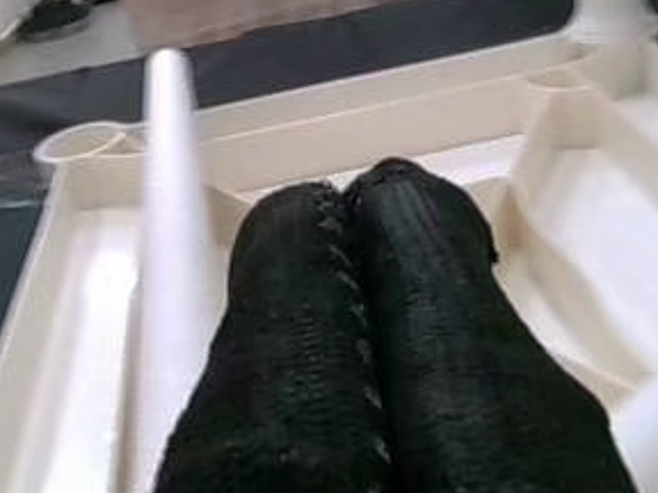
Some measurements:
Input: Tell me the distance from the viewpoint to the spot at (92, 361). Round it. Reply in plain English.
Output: The camera is separated from the spot at (92, 361) by 38 cm.
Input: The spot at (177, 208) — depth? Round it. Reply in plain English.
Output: The depth of the spot at (177, 208) is 40 cm.
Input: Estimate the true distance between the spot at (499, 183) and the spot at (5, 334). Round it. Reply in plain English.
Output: The 3D distance between the spot at (499, 183) and the spot at (5, 334) comes to 22 cm.
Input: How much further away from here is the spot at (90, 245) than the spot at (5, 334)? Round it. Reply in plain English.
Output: From the viewpoint, the spot at (90, 245) is farther than the spot at (5, 334) by approximately 10 cm.
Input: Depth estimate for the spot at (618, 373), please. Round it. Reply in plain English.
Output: From the viewpoint of this photo, the spot at (618, 373) is 30 cm away.
